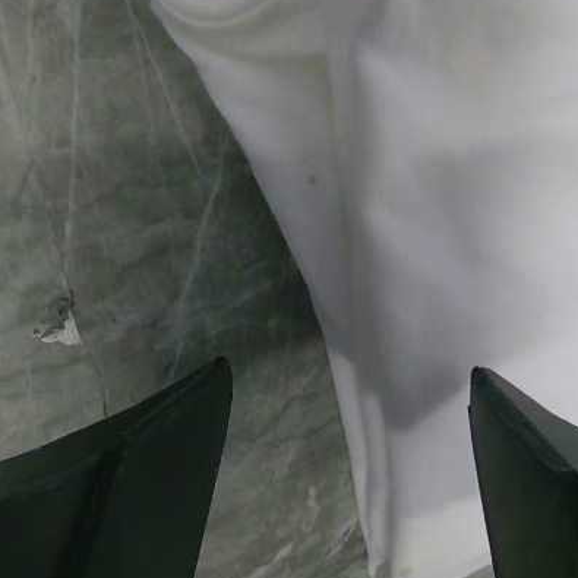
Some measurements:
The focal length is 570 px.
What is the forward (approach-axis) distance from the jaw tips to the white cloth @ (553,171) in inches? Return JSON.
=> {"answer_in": 1.4}
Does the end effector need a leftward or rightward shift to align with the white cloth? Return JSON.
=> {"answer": "right"}
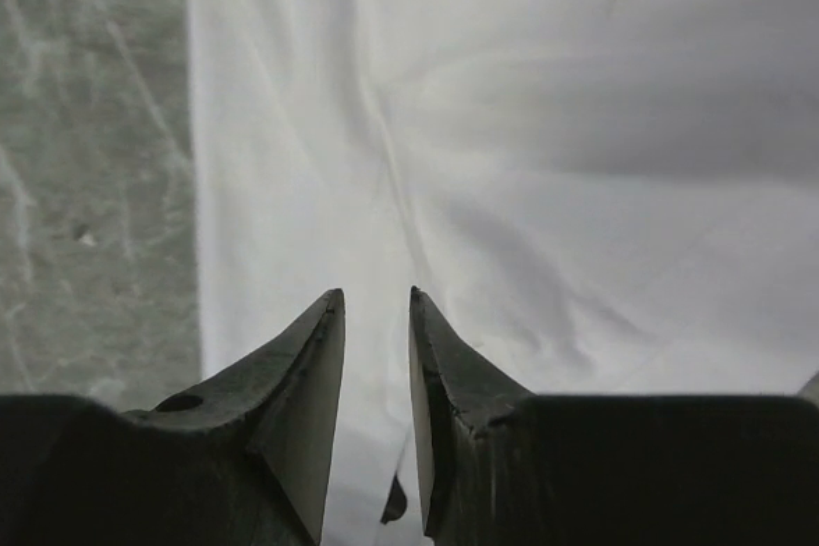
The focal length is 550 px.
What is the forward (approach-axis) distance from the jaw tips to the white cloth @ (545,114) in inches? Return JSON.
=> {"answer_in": 2.4}
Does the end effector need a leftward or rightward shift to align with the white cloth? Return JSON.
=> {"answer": "right"}
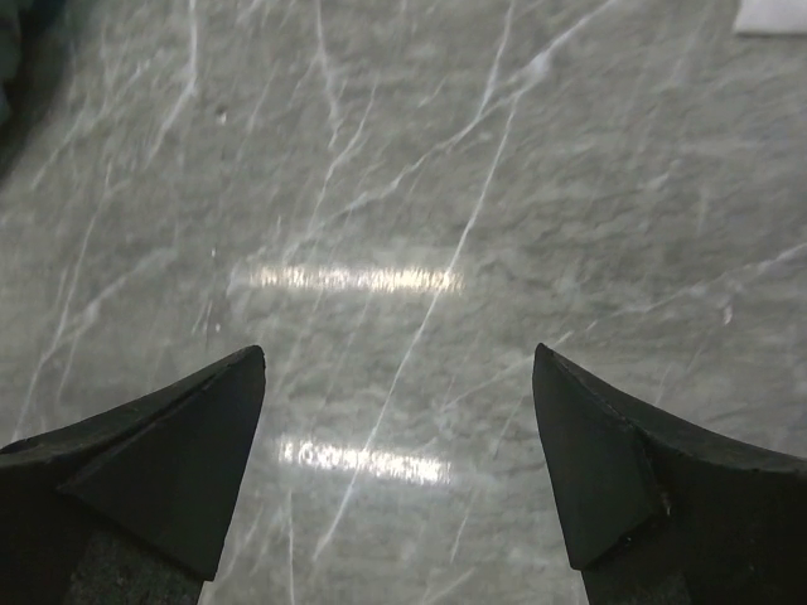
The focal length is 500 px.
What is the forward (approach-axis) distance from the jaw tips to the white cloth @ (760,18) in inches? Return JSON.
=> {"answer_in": 8.7}
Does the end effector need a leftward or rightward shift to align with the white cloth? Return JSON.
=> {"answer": "right"}
